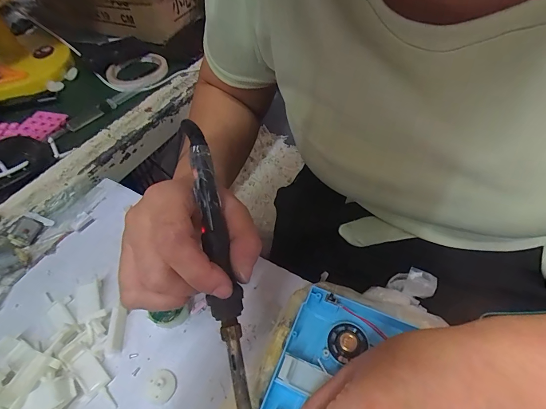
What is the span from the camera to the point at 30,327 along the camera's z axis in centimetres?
28.7

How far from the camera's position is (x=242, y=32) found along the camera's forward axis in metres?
0.30

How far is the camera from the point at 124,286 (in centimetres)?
19.4

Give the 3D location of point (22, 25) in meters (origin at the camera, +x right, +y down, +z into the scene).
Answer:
(-0.479, -0.342, 0.617)

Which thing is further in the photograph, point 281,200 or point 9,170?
point 281,200

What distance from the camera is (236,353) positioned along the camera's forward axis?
0.19 m

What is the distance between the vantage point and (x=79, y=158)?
1.303ft

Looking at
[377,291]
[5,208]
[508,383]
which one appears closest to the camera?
[508,383]

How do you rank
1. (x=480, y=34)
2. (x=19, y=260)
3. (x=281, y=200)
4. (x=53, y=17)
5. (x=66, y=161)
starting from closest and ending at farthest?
1. (x=480, y=34)
2. (x=19, y=260)
3. (x=66, y=161)
4. (x=281, y=200)
5. (x=53, y=17)

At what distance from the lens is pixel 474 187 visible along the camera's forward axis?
0.718ft

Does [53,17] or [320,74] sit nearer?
[320,74]

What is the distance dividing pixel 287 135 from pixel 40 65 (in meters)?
0.74

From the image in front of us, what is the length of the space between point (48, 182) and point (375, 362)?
38.9 cm

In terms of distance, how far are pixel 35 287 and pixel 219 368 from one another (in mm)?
197

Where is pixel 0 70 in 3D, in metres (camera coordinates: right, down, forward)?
(-0.403, -0.198, 0.477)

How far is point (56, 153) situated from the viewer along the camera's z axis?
40.5 centimetres

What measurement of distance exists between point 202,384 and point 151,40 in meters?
0.56

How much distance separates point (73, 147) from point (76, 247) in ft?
0.50

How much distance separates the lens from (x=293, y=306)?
25.1 centimetres

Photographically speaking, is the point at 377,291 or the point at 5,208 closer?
the point at 377,291

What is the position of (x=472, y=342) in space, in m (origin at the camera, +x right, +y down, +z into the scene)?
(0.102, 0.071, 0.165)

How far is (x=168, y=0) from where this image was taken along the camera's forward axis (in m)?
0.57

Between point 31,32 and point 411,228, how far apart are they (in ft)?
2.48
